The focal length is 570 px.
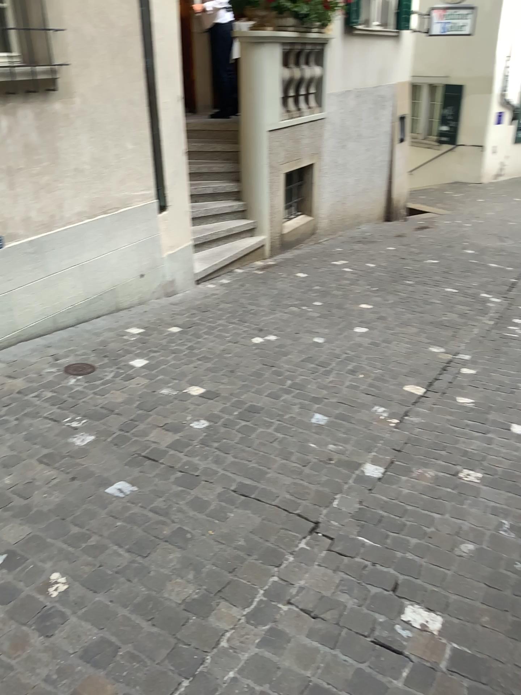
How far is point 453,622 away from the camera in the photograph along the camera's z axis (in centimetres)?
184

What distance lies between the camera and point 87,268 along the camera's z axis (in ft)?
13.4

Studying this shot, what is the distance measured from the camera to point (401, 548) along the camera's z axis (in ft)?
7.09

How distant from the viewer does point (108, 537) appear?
6.93 feet

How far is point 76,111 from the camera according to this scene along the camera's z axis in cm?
371

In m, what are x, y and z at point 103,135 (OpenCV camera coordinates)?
(-1.07, -1.40, 3.95)

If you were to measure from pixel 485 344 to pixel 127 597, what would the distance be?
341cm

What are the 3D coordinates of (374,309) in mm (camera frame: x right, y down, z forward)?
(993, -262, 4953)

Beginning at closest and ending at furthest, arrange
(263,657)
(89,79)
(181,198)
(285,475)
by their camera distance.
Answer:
1. (263,657)
2. (285,475)
3. (89,79)
4. (181,198)

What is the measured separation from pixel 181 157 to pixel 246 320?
1.51 m

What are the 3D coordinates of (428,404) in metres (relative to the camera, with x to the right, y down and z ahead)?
(0.99, 0.38, 3.37)

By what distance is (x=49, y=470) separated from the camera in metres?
2.45

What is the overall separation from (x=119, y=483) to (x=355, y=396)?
60.6 inches

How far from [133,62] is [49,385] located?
7.85 ft

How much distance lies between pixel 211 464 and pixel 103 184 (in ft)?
7.75

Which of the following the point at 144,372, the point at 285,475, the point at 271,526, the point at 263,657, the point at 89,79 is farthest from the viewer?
the point at 89,79

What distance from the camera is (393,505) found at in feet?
7.95

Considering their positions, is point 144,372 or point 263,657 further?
point 144,372

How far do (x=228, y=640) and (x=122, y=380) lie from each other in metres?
1.87

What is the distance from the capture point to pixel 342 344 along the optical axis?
414 cm

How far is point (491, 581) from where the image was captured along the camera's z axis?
2.01m

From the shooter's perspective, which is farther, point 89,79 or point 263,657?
point 89,79

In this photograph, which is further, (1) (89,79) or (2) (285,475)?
(1) (89,79)
